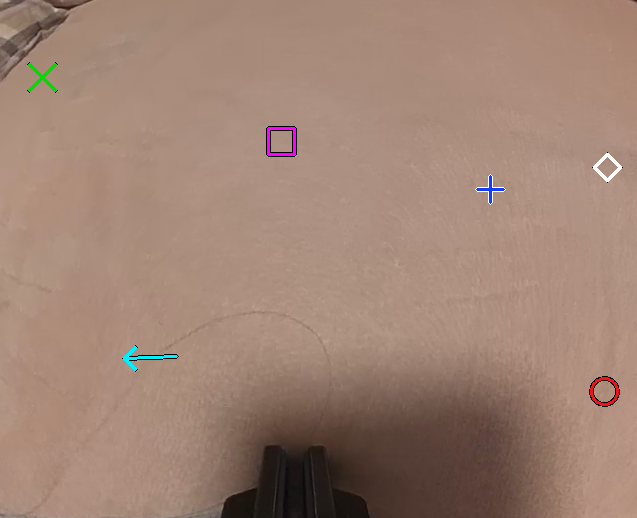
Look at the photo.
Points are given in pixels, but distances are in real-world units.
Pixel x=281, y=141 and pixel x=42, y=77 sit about 32 cm from each other.
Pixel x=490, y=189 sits 15 cm from the camera.
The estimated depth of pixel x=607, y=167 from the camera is 15 cm.
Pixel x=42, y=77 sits 33 cm from the camera.
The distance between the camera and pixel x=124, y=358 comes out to 12 cm.
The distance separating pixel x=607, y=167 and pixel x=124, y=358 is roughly 20 cm.
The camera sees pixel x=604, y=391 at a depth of 10 cm.
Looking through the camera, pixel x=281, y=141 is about 18 cm away.
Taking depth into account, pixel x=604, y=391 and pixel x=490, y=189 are 8 cm apart.
